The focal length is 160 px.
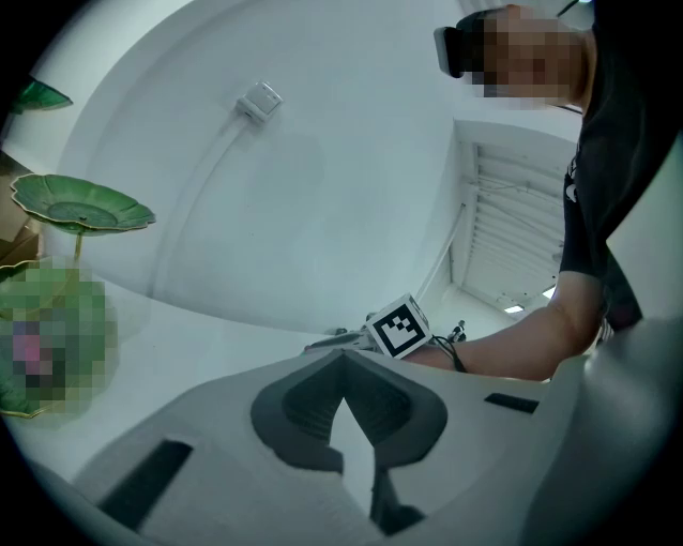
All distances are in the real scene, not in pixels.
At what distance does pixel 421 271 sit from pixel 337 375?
1593mm

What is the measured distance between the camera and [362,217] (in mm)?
646

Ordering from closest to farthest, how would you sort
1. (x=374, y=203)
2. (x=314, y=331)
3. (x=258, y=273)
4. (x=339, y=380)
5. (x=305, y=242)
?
(x=339, y=380), (x=258, y=273), (x=305, y=242), (x=374, y=203), (x=314, y=331)

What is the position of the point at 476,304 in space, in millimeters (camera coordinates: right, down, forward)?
(4056, 972, 3984)

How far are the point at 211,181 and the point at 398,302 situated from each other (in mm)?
460

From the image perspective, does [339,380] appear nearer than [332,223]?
Yes

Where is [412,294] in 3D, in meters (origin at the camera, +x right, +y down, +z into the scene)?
(0.749, 0.234, 1.616)

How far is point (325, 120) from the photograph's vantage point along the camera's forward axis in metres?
0.37

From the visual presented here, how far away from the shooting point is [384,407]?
64 millimetres

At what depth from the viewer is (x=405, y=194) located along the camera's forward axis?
2.527ft

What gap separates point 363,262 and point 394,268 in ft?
1.15

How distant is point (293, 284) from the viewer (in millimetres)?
570

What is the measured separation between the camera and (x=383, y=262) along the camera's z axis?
3.002ft

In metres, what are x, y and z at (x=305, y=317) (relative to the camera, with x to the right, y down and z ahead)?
(-0.156, 0.194, 0.681)

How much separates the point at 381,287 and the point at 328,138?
86.3 centimetres

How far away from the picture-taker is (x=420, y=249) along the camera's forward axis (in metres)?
1.22

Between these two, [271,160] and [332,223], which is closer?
[271,160]

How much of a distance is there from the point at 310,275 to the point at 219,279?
31.0 centimetres

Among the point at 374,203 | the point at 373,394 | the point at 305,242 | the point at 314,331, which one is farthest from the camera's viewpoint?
the point at 314,331

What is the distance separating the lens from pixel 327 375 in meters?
0.08

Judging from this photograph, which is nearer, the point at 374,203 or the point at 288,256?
the point at 288,256

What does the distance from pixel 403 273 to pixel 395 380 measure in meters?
1.20

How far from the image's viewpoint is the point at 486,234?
81.28 inches
